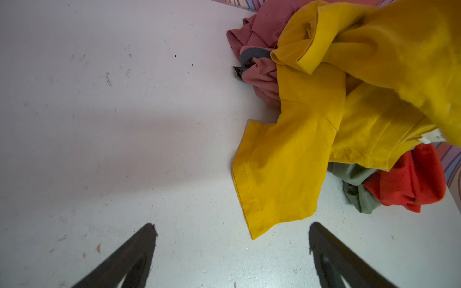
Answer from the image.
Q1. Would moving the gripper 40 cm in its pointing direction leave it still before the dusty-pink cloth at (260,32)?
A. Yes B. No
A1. B. No

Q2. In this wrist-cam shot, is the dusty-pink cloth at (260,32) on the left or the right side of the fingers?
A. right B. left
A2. A. right

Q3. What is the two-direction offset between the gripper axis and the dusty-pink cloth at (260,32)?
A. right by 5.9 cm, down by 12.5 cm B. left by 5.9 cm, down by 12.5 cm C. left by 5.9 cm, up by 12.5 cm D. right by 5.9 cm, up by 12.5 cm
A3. D. right by 5.9 cm, up by 12.5 cm

